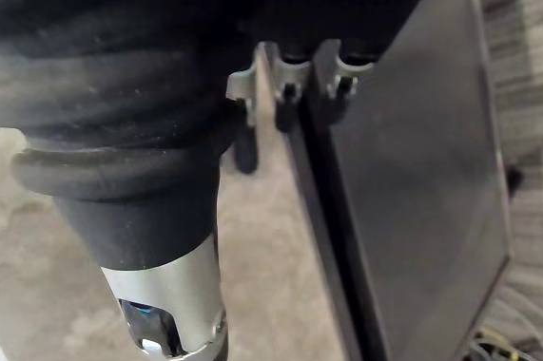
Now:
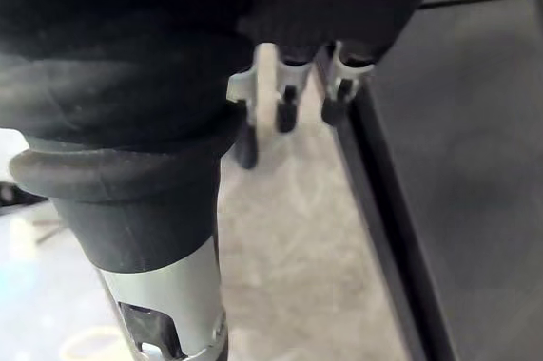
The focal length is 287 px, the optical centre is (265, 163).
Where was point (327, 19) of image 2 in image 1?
on the gripper
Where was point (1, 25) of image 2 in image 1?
on the gripper
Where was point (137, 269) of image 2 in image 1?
on the gripper
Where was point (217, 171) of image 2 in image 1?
on the gripper
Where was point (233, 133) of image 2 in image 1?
on the gripper
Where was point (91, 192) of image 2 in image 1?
on the gripper
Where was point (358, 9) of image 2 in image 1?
on the gripper
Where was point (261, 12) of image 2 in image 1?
on the gripper
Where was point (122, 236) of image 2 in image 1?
on the gripper
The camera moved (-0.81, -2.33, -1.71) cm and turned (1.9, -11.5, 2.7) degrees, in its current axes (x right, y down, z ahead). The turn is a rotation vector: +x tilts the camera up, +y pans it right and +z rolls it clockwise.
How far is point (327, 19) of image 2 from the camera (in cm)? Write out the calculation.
Same point in image 1: it moves with the camera, so can't triangulate
Depth by eye ≈ 8.3 cm
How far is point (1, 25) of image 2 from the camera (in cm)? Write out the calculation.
Same point in image 1: it moves with the camera, so can't triangulate
Depth by eye ≈ 4.1 cm
